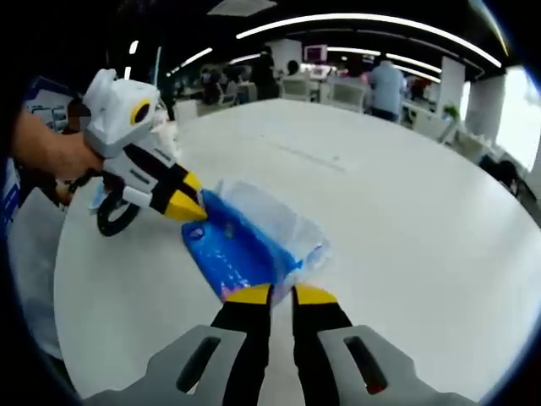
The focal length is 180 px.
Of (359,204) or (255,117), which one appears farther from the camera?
(255,117)

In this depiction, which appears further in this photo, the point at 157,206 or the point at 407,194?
the point at 407,194

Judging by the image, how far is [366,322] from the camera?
113 millimetres

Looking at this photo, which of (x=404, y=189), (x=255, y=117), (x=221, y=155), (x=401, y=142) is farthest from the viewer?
(x=255, y=117)

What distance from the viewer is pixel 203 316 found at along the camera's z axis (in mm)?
122

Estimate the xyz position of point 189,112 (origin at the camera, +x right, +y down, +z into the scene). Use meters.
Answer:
(-1.048, -1.096, 1.720)

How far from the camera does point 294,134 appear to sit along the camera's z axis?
0.430 m

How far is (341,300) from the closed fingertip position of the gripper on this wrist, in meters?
0.051

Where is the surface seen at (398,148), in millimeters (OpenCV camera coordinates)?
(321, -153, 384)

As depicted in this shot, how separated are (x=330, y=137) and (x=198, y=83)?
583.4 cm

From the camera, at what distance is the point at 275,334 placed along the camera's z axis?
0.114 m

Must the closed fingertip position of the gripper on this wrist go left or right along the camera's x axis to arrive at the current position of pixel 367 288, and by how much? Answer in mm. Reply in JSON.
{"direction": "right", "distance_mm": 70}

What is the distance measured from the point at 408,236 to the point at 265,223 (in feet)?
0.576

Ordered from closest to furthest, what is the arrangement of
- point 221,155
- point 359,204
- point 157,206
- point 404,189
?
point 157,206 < point 359,204 < point 404,189 < point 221,155

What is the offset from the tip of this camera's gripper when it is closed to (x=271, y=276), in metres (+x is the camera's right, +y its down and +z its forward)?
(-0.017, -0.001, 0.004)

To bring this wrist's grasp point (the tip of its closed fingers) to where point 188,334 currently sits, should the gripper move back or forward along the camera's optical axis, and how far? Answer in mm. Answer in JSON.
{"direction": "back", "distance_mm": 77}

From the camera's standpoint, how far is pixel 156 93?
12.0cm

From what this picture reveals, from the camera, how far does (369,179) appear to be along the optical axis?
26.8cm

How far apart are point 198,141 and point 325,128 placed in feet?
1.187

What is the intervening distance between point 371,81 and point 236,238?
105.43 inches

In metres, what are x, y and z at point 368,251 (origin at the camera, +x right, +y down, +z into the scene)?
(0.095, 0.048, 0.168)

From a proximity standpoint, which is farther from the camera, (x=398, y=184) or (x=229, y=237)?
(x=398, y=184)

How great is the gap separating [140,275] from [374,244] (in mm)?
264

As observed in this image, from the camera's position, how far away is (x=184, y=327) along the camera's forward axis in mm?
112

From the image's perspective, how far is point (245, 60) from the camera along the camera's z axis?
12.862 feet

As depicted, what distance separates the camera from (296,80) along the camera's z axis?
2347 mm

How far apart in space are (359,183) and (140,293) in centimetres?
32.9
